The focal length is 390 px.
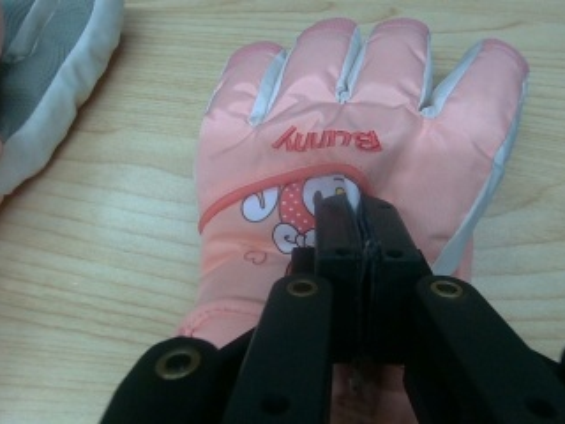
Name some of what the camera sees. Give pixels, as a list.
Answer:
- glove (355, 106)

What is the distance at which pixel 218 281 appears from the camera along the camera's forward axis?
0.365ft

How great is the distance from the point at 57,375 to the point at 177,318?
42 mm

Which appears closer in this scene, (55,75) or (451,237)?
(451,237)

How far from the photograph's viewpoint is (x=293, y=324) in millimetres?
63

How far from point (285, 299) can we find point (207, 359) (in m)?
0.017

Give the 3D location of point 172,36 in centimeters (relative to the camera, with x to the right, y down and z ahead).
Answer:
(-5.5, -8.9, 19.8)

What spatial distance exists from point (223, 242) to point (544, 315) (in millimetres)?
114

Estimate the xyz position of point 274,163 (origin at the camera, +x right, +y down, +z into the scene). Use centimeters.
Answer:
(-0.2, -1.6, 13.0)

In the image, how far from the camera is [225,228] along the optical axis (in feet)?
0.411

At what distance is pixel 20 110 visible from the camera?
0.155m

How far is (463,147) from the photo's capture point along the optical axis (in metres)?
0.121

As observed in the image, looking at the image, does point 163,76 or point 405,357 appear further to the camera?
point 163,76

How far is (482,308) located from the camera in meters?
0.064

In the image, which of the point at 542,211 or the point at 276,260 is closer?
the point at 276,260

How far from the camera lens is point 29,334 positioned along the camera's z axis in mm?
139

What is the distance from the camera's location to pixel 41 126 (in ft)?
0.518

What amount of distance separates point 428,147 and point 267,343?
9.3 centimetres
